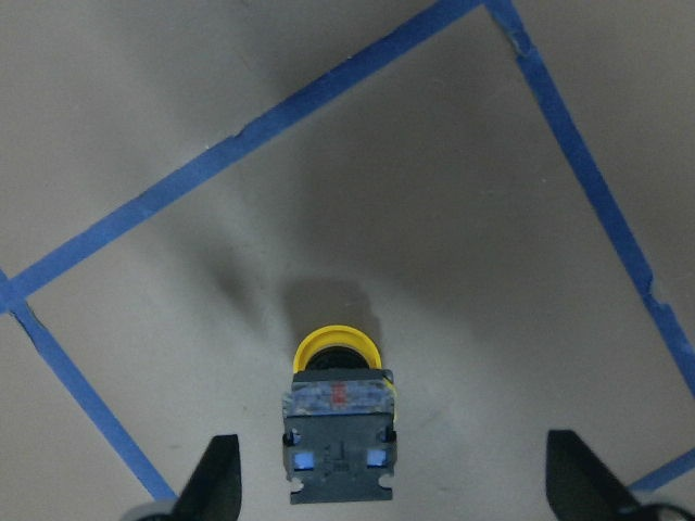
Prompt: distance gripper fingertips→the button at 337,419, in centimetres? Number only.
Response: 1.9

